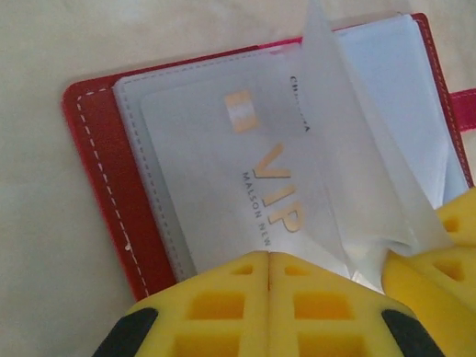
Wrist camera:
- teleop check: sideways distance from claw to the red card holder at (101,164)? (in millimeters)
- 40 mm to the left
- How far is the pale credit card at (244,164) from where the fingertips are? (in millimeters)
- 31 mm
- What is the forward (approach-axis) distance from the jaw tips to the red card holder at (101,164)? (in millimeters)
- 5 mm
